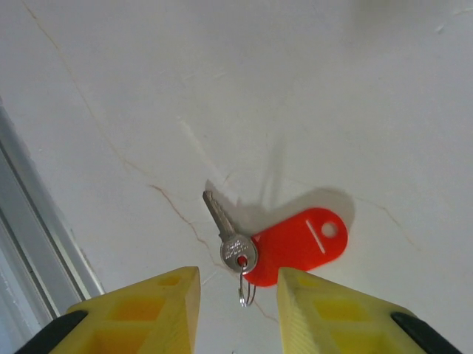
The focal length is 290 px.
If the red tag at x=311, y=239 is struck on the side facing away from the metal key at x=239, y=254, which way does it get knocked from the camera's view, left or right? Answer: left
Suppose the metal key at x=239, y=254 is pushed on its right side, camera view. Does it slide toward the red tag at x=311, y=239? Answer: no
